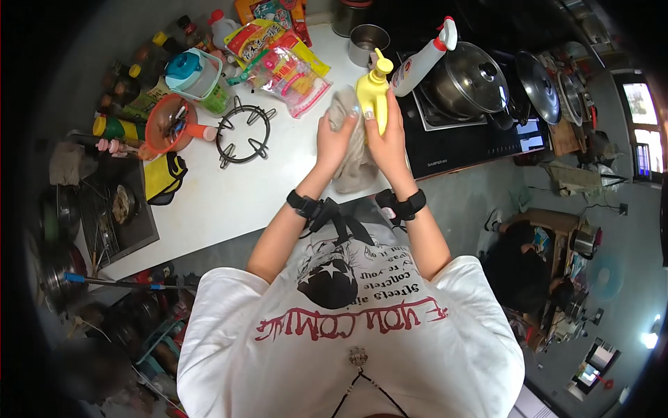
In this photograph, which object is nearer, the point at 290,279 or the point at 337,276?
the point at 337,276

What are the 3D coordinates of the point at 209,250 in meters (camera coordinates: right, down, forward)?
(-0.972, 0.213, 1.231)

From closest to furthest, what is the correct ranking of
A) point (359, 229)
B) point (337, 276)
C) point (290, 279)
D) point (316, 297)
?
point (316, 297)
point (337, 276)
point (290, 279)
point (359, 229)

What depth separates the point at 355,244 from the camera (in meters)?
0.354

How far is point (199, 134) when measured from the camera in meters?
0.376

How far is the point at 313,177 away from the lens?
1.187 feet

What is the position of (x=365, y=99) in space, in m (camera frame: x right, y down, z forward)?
(0.027, -0.223, 0.355)

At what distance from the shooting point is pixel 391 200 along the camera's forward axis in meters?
0.398

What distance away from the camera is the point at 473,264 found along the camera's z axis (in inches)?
11.88

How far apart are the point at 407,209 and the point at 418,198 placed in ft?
0.091

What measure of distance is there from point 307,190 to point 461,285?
0.295m

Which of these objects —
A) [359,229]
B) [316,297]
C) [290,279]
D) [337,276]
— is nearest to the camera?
[316,297]

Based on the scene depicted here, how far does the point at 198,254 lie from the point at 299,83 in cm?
135.0

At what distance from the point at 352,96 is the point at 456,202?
1377mm

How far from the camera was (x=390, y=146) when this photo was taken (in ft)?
1.069

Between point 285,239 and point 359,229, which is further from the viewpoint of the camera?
point 359,229

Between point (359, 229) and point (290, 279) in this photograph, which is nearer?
point (290, 279)

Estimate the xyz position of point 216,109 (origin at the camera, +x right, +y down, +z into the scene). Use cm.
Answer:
(-34.7, -28.4, 42.0)

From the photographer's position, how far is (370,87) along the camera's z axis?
0.343 metres

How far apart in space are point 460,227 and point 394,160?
1.412 m

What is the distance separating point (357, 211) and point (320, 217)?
1.626 ft

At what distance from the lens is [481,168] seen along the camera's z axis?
1469mm

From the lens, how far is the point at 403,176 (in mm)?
343
